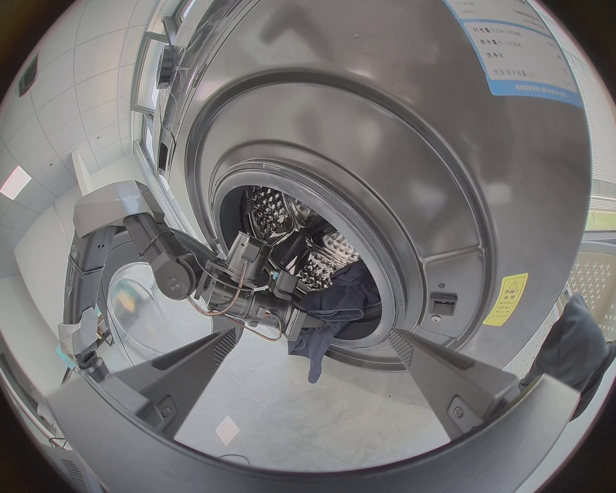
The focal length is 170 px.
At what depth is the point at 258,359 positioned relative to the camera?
63.2cm

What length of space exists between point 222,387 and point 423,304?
0.845 m

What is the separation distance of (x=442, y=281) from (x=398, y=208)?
0.215ft

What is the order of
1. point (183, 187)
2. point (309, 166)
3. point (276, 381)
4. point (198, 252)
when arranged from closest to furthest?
point (309, 166), point (183, 187), point (198, 252), point (276, 381)

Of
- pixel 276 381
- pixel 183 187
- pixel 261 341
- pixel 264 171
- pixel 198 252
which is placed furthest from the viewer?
pixel 261 341

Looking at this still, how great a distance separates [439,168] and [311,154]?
0.264 feet

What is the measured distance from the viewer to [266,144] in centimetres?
12.3

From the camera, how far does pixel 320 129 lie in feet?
0.301

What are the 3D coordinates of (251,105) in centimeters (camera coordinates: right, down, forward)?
(-4.5, -11.1, 10.3)

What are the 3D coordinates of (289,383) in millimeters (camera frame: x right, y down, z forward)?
(-65, 496, 498)

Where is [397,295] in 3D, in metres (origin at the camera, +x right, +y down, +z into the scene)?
(0.078, 0.043, 0.131)

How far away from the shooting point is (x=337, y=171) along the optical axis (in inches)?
4.12

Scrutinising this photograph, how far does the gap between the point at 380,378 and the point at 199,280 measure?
0.365m

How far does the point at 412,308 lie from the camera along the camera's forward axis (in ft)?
0.435

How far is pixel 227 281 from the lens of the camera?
8.15 inches

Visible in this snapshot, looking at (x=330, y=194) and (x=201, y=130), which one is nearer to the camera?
(x=330, y=194)

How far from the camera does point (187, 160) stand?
195 millimetres

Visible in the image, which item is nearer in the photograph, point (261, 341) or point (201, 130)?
point (201, 130)

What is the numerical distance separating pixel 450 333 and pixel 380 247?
0.382 feet

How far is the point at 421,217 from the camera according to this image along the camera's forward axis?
89mm

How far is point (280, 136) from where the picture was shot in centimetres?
11.1

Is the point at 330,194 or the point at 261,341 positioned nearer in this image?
the point at 330,194

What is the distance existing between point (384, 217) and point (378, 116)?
0.062 metres
